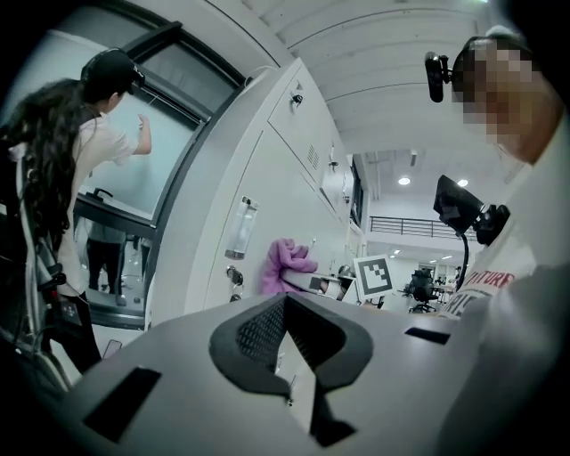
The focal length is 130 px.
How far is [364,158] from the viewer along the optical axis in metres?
4.178

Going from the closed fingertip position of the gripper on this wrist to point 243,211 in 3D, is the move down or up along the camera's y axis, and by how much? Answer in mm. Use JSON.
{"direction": "up", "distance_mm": 82}

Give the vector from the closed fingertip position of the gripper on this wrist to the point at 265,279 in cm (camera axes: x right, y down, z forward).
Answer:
(-4.4, 3.9, 11.8)

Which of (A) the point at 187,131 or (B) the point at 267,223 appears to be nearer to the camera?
(B) the point at 267,223

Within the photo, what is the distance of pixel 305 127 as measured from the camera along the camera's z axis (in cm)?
37.3

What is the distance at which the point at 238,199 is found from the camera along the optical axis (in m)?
0.221

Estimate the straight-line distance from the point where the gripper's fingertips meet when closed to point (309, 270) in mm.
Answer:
108

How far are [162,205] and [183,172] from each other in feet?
0.771

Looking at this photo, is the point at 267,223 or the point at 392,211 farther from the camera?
the point at 392,211

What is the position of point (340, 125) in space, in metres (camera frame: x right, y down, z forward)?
(0.759, -1.427, 1.531)

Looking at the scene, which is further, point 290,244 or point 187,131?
point 187,131

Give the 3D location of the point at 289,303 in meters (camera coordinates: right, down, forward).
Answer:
(0.002, 0.060, 0.098)

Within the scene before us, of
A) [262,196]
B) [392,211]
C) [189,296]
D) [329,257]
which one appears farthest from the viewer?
[392,211]

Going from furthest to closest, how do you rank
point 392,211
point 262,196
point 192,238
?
1. point 392,211
2. point 262,196
3. point 192,238

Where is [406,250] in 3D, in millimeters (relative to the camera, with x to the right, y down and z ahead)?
(5958, 1161, 5294)

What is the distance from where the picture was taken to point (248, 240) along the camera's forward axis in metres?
0.245

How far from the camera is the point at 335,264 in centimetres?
76.3

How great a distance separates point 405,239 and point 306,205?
7.192m

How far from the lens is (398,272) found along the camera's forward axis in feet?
18.908

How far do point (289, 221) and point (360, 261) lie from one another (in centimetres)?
20.0

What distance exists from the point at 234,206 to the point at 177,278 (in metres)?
0.173

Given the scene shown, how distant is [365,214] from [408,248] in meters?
2.826

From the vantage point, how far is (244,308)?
7.8cm

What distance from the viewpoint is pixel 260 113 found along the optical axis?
0.232 m

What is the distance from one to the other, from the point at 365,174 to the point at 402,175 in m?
1.673

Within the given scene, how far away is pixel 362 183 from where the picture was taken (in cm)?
523.4

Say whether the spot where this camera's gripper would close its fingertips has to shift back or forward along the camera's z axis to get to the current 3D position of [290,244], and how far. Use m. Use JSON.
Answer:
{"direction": "forward", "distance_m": 0.133}
